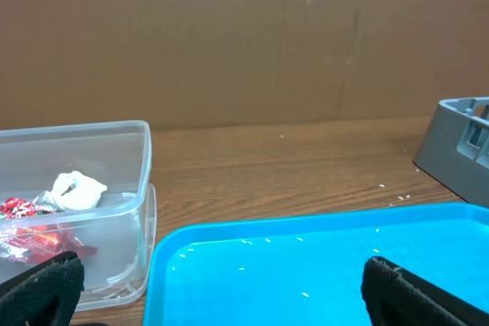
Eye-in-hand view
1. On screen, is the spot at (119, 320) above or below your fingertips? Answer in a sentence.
In the image, the spot at (119, 320) is below the fingertips.
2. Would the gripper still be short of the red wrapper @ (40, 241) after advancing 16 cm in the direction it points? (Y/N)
N.
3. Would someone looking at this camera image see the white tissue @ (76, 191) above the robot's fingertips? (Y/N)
Y.
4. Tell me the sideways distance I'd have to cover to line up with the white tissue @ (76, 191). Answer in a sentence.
To line the gripper up with the white tissue @ (76, 191), it needs to move 184 mm to the left.
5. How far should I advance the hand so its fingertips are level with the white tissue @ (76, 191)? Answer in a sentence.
Only counting the approach direction, the white tissue @ (76, 191) is forward of the fingertip plane by 243 mm.
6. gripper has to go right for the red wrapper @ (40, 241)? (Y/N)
N.
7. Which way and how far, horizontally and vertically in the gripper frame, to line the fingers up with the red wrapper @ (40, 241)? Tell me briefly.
Go 145 mm to the left and 85 mm down.
